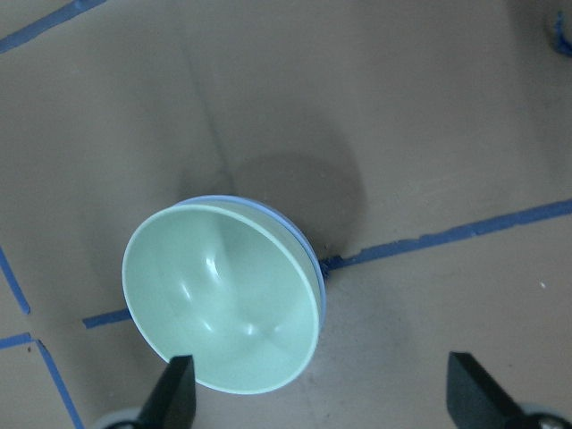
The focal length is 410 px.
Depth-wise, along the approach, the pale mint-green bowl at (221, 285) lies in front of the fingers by 16.0 centimetres.
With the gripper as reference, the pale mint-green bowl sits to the left.
